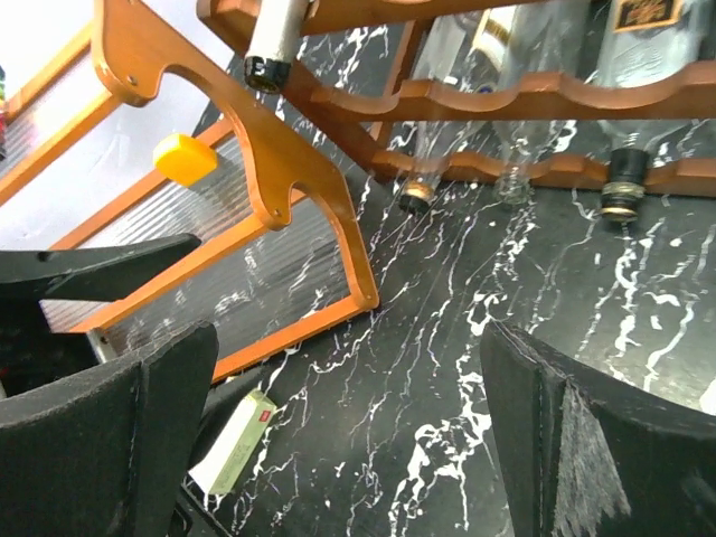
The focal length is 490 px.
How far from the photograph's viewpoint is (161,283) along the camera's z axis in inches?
17.86

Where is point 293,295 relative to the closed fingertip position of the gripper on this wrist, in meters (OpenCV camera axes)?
(-0.072, 0.013, 0.420)

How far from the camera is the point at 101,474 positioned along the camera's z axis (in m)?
0.09

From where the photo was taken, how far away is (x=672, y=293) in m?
0.37

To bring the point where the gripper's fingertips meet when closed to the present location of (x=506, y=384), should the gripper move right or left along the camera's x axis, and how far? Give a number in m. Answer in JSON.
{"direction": "right", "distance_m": 0.041}

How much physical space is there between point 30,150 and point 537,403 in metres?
0.40

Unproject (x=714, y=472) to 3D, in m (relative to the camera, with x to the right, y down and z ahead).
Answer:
(0.039, 0.022, 0.051)

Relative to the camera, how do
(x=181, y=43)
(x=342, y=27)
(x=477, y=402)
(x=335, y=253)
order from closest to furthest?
(x=342, y=27) < (x=181, y=43) < (x=477, y=402) < (x=335, y=253)

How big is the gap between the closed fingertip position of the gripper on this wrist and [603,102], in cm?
26.1

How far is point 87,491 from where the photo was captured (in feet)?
0.27

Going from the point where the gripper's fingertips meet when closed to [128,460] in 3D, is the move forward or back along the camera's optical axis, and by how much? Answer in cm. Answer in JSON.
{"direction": "back", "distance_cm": 5.3}

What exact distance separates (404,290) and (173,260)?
0.825 ft

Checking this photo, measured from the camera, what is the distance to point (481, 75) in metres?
0.45

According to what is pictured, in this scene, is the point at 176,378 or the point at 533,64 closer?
the point at 176,378

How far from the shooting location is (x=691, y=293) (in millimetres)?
364

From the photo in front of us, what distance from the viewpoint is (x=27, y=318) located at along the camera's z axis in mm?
260

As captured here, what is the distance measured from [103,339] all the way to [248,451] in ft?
0.92

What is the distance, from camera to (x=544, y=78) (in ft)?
1.03

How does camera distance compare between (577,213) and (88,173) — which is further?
(88,173)

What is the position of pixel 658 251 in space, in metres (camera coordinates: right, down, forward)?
(0.245, -0.014, 0.385)

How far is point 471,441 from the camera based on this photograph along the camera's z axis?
41.8 centimetres

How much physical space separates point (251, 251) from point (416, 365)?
275 mm

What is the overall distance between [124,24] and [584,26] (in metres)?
0.39

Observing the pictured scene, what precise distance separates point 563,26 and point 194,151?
34.9cm

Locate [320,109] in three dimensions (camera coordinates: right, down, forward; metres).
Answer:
(-0.033, -0.143, 0.438)

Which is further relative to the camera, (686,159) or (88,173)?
(88,173)

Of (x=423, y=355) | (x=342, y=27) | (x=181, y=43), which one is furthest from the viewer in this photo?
(x=423, y=355)
